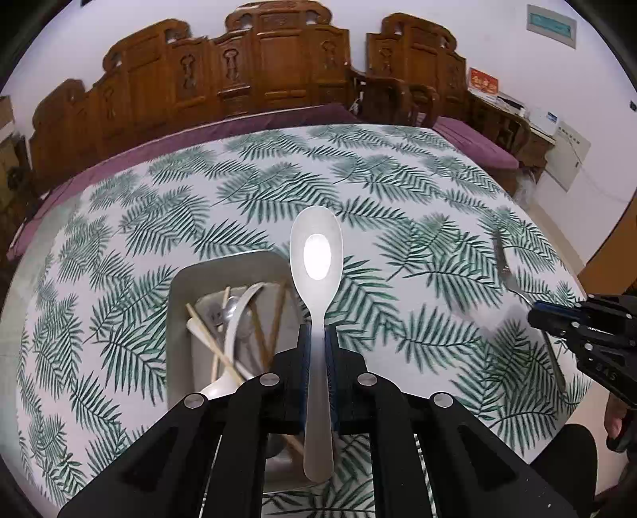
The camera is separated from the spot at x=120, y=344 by 0.22 m.
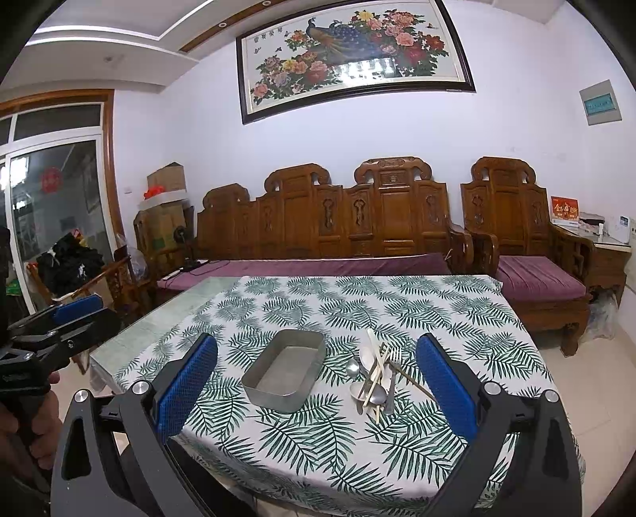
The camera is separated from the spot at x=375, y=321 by 0.67 m.
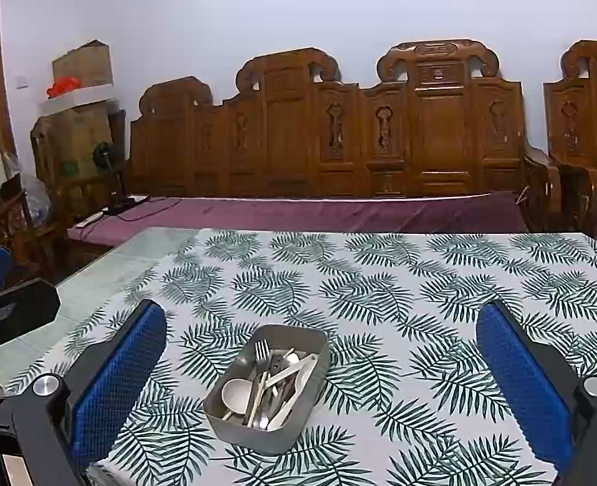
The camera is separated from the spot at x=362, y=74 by 1.57 m.
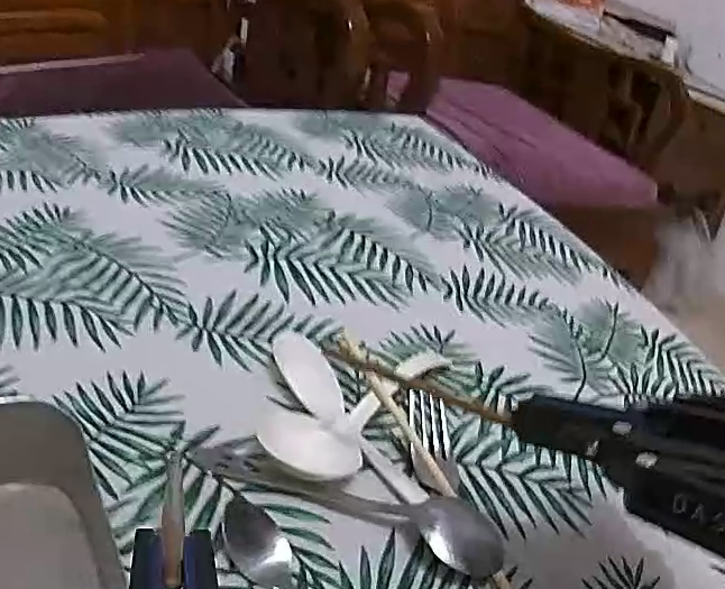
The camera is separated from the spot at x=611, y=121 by 1.49 m.
